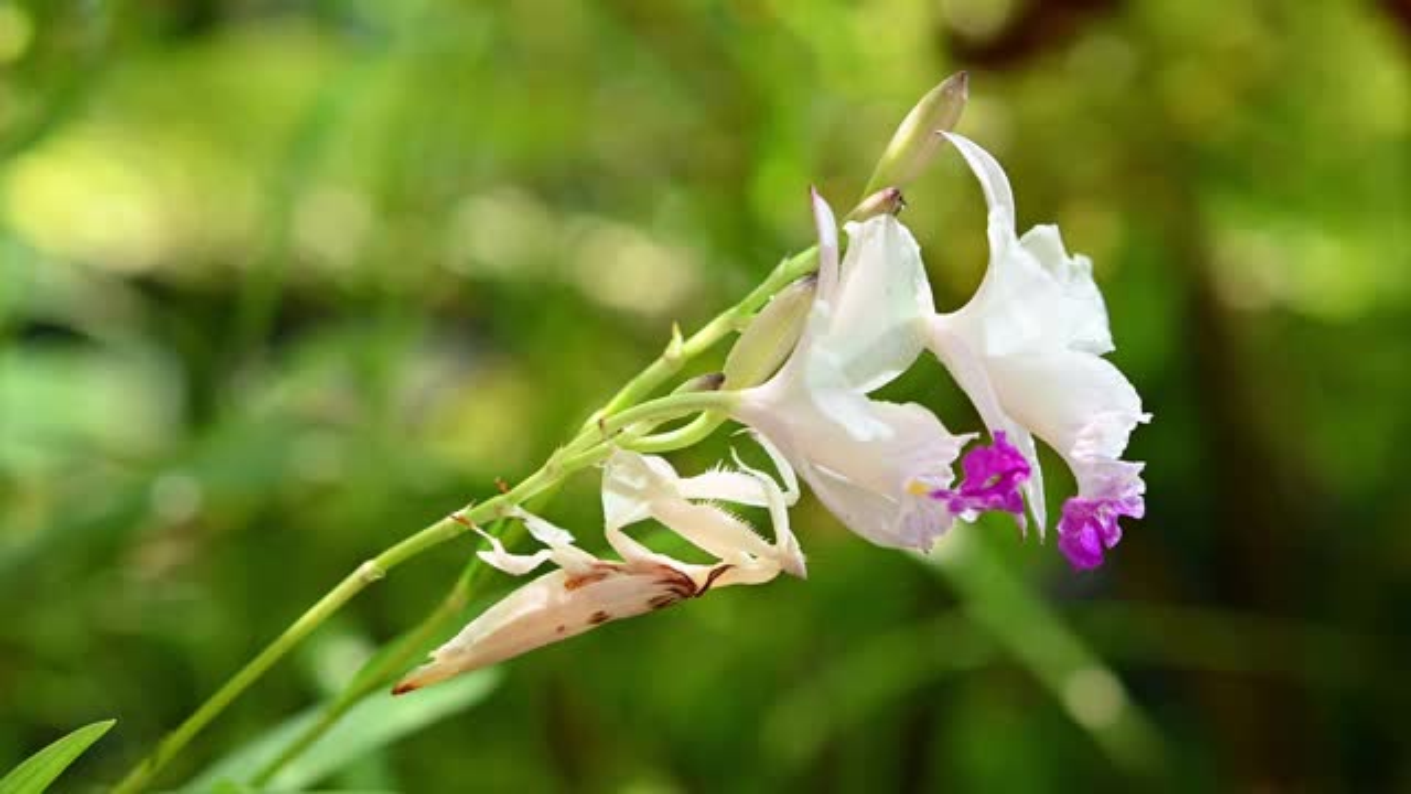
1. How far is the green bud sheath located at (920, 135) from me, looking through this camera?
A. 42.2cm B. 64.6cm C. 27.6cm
A
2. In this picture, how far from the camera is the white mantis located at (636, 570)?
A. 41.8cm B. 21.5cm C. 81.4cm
A
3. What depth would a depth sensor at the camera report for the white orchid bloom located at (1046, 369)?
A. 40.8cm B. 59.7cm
A
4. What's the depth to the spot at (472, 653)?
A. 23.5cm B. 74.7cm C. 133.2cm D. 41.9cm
D
